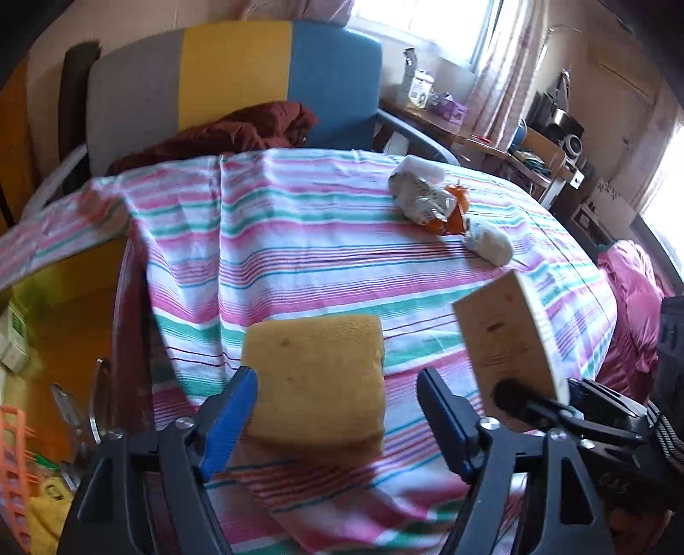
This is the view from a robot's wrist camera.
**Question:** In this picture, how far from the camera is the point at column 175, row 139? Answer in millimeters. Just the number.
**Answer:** 460

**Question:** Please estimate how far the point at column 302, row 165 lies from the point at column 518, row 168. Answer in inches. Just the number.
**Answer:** 66.6

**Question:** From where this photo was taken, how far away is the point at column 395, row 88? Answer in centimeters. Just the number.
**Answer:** 100.5

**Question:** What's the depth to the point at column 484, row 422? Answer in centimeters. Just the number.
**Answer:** 7.0

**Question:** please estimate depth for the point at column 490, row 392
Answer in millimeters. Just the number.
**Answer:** 129

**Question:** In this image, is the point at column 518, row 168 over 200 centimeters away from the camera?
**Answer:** no

